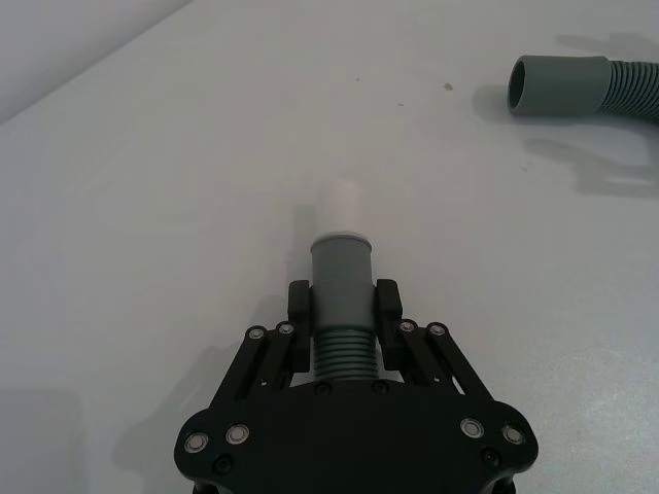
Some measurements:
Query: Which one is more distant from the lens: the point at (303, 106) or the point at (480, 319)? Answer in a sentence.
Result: Between the point at (303, 106) and the point at (480, 319), the object deeper in the scene is the point at (303, 106).
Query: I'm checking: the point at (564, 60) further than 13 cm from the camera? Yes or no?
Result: yes
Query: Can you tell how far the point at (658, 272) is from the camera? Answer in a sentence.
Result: From the lens, the point at (658, 272) is about 17.6 cm away.
